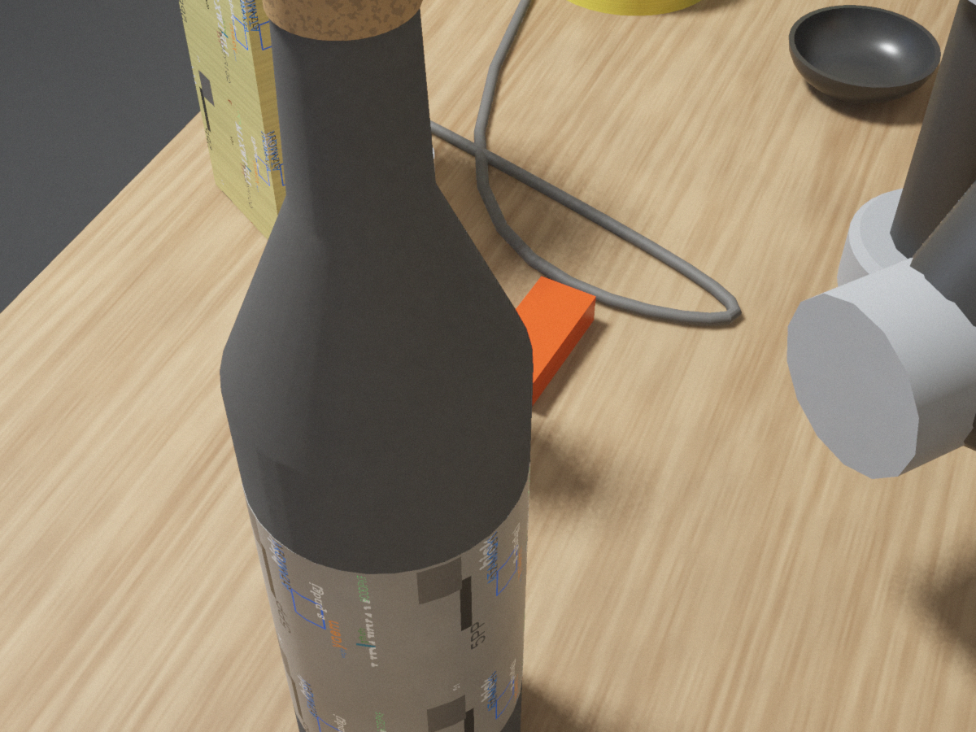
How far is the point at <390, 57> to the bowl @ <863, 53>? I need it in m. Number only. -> 0.556
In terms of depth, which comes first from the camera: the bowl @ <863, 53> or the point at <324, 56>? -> point at <324, 56>
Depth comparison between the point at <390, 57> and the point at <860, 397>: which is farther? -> point at <860, 397>
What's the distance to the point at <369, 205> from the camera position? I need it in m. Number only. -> 0.254
